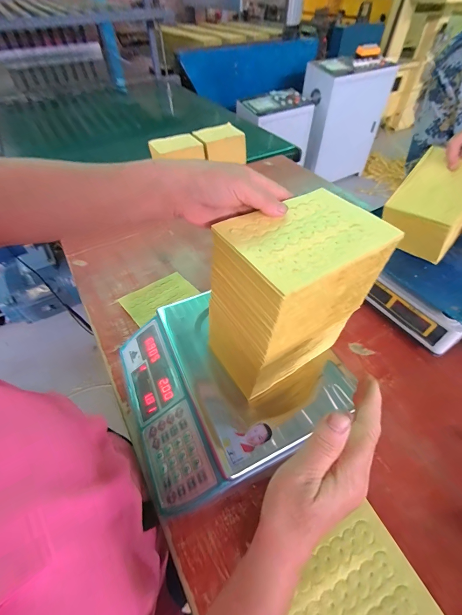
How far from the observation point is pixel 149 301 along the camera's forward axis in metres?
0.645

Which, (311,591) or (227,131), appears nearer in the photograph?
(311,591)

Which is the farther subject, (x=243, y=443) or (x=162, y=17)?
(x=162, y=17)

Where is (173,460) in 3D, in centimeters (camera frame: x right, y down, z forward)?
(-7.9, 20.9, 38.6)

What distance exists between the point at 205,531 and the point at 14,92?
7.064ft

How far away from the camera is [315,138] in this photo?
2.221m

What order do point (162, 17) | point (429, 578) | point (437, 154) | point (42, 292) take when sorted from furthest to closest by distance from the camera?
point (162, 17)
point (42, 292)
point (437, 154)
point (429, 578)

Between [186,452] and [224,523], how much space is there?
109mm

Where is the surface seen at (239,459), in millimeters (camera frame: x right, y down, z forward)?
(11, 186, 345)

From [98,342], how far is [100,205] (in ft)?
1.227

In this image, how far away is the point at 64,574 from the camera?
0.183 meters

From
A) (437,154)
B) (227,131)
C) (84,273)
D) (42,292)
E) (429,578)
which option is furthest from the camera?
(42,292)

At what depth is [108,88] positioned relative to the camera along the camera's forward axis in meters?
1.752

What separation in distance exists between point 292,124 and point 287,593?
7.980ft

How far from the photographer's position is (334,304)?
31.6 centimetres

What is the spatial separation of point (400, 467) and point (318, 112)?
2504 millimetres

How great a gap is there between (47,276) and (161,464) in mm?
1250

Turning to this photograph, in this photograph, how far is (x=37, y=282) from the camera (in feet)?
4.257

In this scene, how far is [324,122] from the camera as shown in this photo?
2.153 metres

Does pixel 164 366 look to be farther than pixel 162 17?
No

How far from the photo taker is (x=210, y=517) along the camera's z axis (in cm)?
39.2

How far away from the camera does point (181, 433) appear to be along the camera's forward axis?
0.399 metres

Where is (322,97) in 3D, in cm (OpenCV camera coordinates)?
(68.3, -156.9, 210.8)
